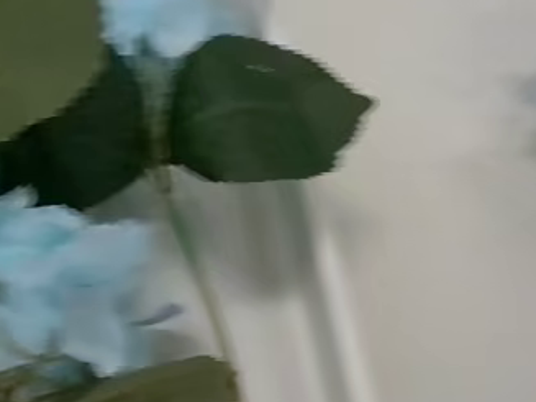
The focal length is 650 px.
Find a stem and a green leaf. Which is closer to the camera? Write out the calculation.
Stem: at (212, 306), depth ≈ 34.9 cm
Green leaf: at (225, 105), depth ≈ 30.9 cm
Compare the depths: 30.9 < 34.9
Closer: green leaf
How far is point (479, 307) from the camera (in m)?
0.395
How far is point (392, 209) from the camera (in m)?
0.404
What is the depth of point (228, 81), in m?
0.312
